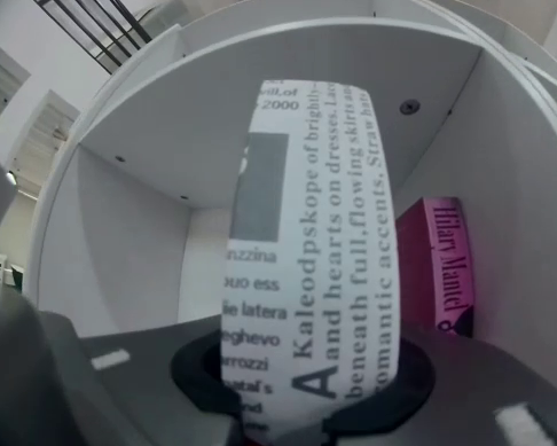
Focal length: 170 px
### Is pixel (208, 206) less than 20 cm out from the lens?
No

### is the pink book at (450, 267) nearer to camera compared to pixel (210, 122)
Yes

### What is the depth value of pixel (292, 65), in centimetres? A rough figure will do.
8

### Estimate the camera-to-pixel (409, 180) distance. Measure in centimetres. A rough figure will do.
16

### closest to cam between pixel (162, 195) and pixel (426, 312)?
pixel (426, 312)

